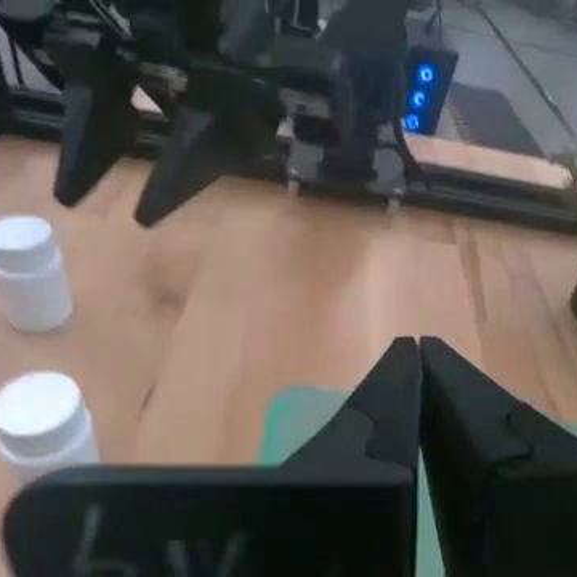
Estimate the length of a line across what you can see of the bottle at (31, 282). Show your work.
True span: about 7.6 cm
Opposite edges: (15, 216), (43, 330)
Apparent span = sqrt((43 - 15)^2 + (330 - 216)^2) = 117 px
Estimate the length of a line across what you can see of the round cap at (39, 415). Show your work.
True span: about 3.9 cm
Opposite edges: (24, 376), (53, 452)
Apparent span = sqrt((53 - 24)^2 + (452 - 376)^2) = 81 px
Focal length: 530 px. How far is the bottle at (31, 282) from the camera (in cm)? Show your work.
Distance from the camera = focal length * true span / apparent span = 530 * 7.6 / 117 = 34.4 cm
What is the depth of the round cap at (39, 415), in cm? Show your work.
Distance from the camera = focal length * true span / apparent span = 530 * 3.9 / 81 = 25.5 cm
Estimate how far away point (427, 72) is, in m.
2.451
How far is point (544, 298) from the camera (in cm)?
49.9
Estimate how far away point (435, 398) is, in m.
0.088
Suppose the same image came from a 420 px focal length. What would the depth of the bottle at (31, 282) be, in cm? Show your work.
Distance from the camera = focal length * true span / apparent span = 420 * 7.6 / 117 = 27.3 cm
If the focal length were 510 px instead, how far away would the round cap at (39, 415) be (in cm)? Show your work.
Distance from the camera = focal length * true span / apparent span = 510 * 3.9 / 81 = 24.6 cm
